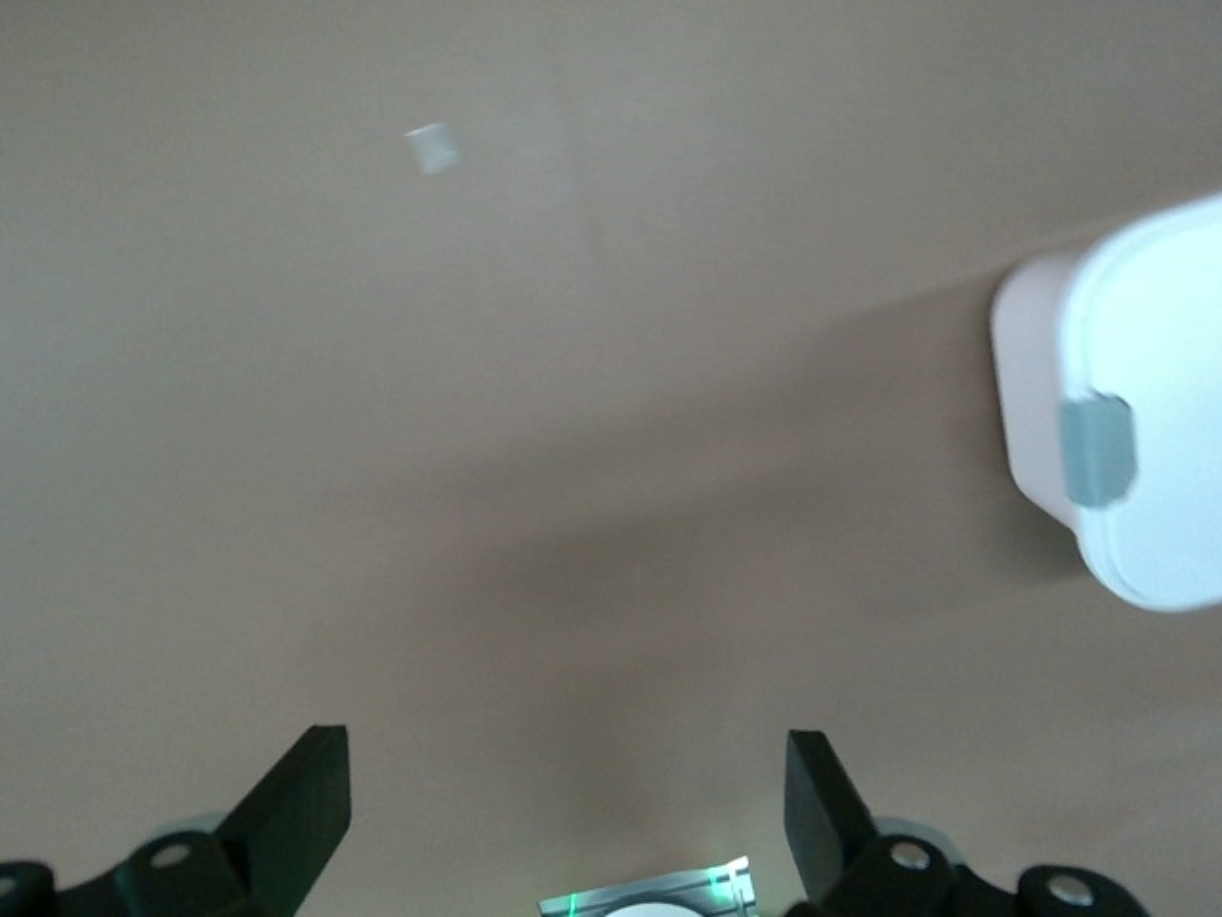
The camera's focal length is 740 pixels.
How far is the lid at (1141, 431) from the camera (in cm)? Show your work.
Actual span ≈ 22.6 cm
Edge pixels: (1141, 222), (1141, 604)
Apparent span = 604 - 222 = 382 px
Distance from the camera = focal length · actual span / apparent span = 740 · 22.6 / 382 = 43.8 cm
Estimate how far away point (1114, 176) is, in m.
0.53
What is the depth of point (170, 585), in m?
0.59
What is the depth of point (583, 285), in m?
0.54
